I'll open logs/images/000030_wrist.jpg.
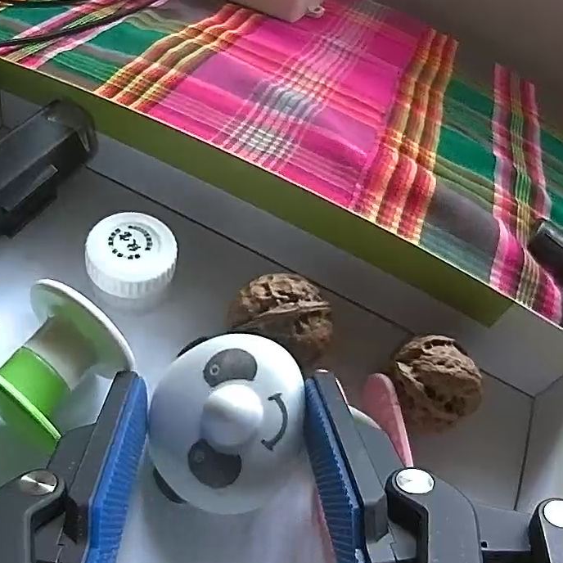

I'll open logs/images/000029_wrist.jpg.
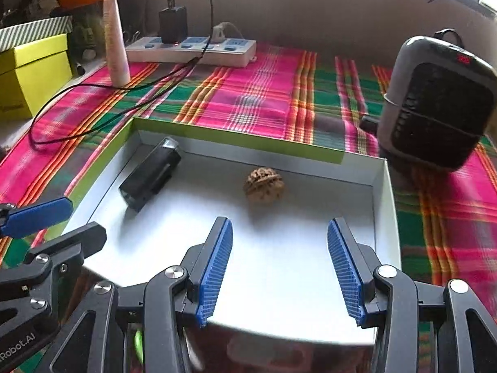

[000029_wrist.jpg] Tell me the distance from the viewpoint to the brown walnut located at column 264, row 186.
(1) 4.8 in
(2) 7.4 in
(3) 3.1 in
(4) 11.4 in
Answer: (2)
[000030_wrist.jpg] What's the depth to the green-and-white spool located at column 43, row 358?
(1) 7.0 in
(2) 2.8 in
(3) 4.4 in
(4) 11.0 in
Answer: (3)
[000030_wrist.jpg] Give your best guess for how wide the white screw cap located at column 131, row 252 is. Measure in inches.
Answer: 1.0 in
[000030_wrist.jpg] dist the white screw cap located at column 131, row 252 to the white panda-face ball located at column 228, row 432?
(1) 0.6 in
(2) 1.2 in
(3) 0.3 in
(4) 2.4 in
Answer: (4)
